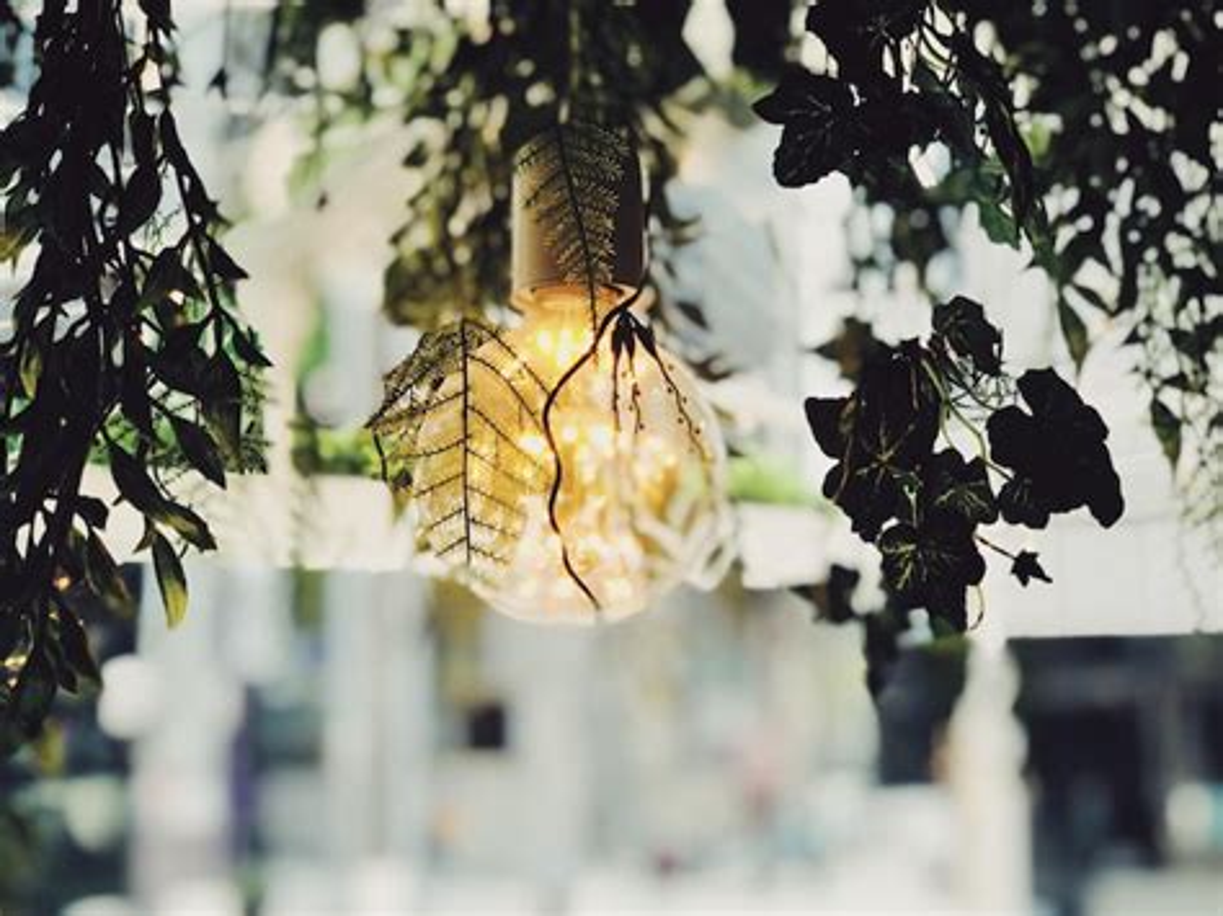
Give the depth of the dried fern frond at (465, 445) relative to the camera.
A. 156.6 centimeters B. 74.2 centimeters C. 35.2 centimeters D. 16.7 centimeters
B
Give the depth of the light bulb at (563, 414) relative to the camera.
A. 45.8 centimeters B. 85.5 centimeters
B
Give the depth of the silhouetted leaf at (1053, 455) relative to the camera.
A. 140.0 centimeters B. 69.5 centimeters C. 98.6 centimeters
B
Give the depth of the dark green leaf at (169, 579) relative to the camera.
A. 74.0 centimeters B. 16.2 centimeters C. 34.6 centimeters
A
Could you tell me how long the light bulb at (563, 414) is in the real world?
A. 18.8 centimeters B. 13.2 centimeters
A
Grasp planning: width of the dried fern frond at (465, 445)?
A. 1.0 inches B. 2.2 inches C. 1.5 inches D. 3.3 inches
B
